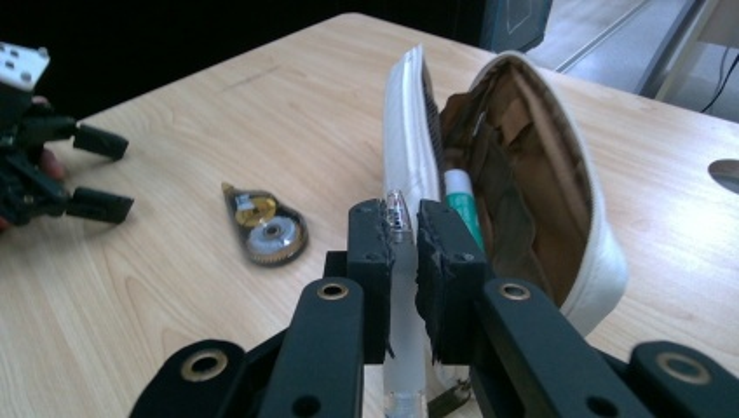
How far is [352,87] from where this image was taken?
1.449ft

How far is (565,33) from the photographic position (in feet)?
6.553

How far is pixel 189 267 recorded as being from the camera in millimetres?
271

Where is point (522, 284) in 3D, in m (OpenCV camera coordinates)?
(0.030, 0.015, 0.073)

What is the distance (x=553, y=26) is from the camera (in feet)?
6.802

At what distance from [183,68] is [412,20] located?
2.733ft

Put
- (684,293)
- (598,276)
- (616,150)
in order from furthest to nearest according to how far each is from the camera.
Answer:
(616,150) → (684,293) → (598,276)

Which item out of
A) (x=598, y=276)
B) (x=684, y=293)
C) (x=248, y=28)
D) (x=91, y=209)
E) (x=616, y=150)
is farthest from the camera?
(x=248, y=28)

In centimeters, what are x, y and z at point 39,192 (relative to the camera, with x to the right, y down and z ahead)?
(-22.6, -1.1, 25.8)

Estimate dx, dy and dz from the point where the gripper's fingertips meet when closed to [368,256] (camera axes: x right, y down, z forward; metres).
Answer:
(-0.009, 0.004, -0.033)

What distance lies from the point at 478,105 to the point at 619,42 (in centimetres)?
212.9

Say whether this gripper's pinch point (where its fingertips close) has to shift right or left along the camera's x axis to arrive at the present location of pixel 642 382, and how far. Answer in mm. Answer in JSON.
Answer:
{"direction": "right", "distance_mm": 31}

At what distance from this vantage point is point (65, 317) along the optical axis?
248 mm

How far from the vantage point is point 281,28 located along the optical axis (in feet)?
3.865

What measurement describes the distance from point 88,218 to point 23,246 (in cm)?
6.4

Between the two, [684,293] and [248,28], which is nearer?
[684,293]

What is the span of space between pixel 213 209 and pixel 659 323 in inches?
12.59

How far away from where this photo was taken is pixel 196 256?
278 millimetres

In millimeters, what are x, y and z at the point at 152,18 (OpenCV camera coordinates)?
(-507, -447, 883)

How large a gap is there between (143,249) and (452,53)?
1.370 ft

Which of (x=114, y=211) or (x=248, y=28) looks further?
(x=248, y=28)

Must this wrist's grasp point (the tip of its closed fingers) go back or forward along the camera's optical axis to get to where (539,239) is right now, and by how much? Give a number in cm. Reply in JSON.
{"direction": "forward", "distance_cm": 7.6}

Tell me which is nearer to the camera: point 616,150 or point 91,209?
point 91,209

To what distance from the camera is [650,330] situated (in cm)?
21.9

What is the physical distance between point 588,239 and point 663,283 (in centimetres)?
14.8

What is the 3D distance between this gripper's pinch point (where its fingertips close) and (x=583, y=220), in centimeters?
9.2

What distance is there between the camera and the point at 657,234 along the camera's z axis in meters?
0.267
